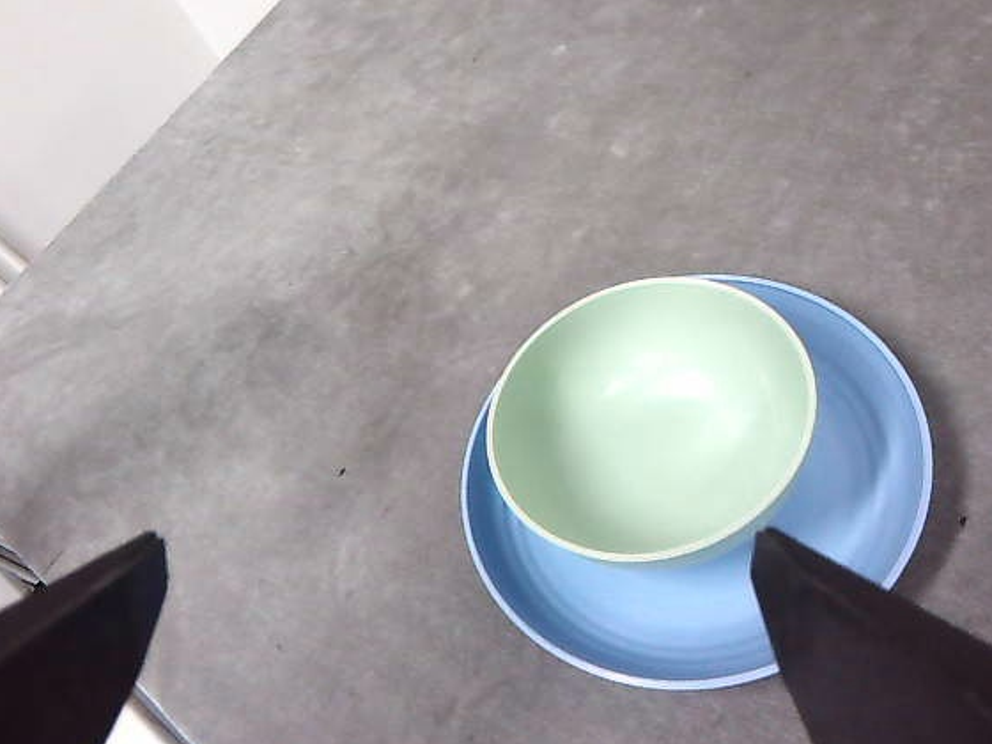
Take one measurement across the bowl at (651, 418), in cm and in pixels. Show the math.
Actual size ≈ 13.3 cm
Edges: (489, 418), (813, 418)
Size in the image = 813 - 489 = 324 px
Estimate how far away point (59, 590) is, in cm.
10.0
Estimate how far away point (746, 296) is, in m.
0.341
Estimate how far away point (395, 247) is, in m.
0.552
